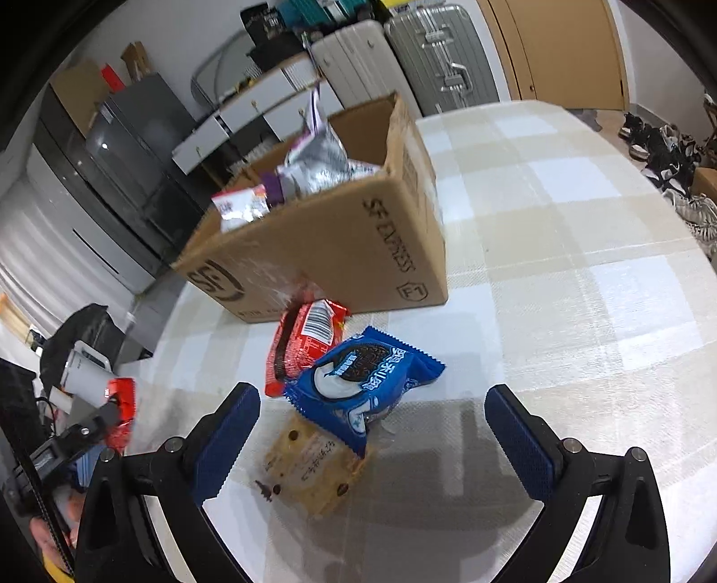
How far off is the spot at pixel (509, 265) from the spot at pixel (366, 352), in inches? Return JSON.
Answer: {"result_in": 5.0}
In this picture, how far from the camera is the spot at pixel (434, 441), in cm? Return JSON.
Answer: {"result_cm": 14.0}
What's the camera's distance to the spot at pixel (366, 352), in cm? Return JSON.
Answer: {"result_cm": 16.3}
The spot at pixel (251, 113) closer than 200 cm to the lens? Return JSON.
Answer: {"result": true}
